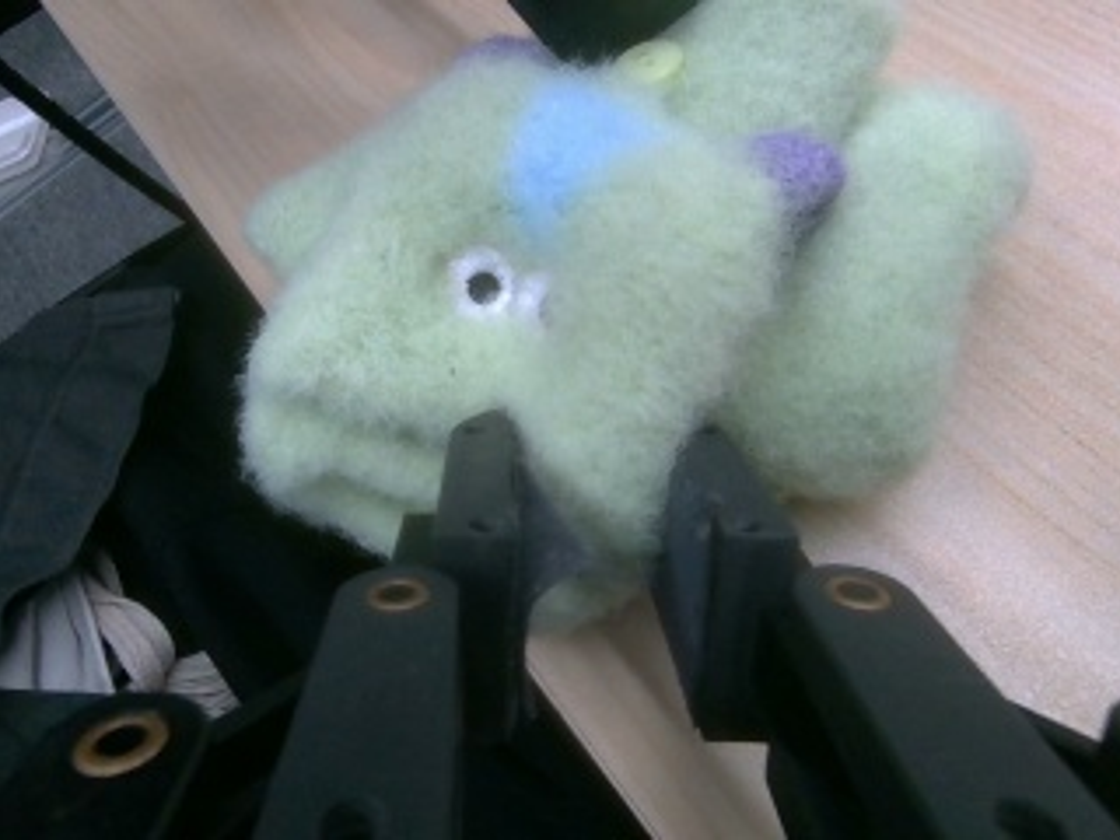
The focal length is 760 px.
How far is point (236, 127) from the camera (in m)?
0.180
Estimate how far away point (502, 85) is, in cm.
10.3
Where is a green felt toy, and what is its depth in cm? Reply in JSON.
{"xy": [642, 246], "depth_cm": 9.1}
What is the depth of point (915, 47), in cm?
14.7
